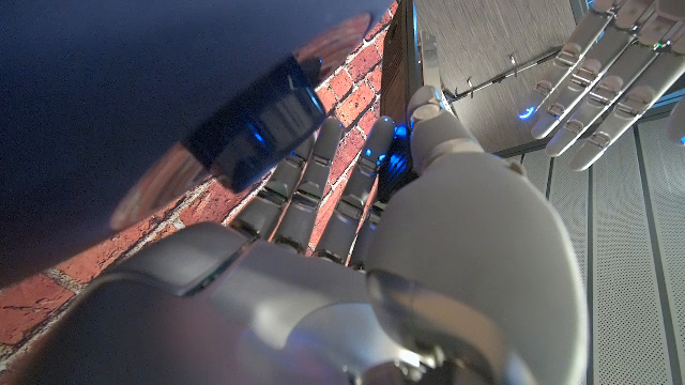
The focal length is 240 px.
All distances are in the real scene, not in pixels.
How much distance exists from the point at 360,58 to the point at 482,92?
4.817 feet

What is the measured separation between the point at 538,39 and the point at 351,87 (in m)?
1.518

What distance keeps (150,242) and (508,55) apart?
6.823ft

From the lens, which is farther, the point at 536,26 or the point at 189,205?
the point at 536,26

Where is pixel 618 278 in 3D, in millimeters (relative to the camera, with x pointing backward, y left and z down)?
(-1054, -1200, 318)

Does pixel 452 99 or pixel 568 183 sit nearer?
pixel 568 183

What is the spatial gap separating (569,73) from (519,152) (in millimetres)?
2059

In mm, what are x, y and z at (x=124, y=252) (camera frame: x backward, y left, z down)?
(-376, 350, 76)

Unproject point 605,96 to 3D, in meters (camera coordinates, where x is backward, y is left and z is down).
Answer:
(-0.193, -0.210, -0.078)

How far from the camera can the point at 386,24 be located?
0.856 m

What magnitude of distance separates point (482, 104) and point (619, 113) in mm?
1954

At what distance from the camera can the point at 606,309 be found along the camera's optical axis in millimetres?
1013

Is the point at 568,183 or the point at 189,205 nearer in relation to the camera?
the point at 189,205

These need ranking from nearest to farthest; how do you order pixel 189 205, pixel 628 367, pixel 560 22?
pixel 189 205
pixel 628 367
pixel 560 22

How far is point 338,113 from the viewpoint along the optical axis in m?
0.673

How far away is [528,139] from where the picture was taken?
1.816 meters

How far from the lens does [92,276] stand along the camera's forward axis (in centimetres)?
35.2

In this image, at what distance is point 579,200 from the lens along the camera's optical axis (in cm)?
137.9

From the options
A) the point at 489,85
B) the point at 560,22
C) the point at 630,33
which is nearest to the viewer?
the point at 630,33

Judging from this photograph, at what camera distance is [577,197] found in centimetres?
139.8

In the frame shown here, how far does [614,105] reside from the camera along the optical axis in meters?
0.201

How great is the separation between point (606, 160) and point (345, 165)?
175.1cm

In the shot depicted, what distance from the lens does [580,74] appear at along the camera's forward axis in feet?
0.673
